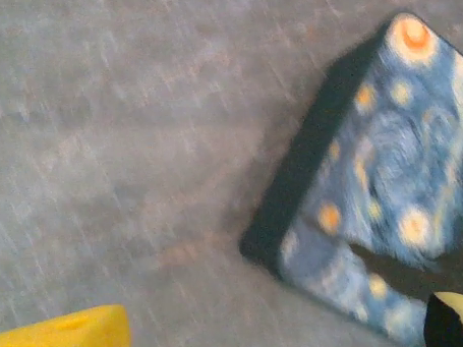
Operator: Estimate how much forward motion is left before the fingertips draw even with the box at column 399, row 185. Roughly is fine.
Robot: That'd be 13 cm.
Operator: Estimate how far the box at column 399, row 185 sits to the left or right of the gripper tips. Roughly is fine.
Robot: It comes to 7 cm right.
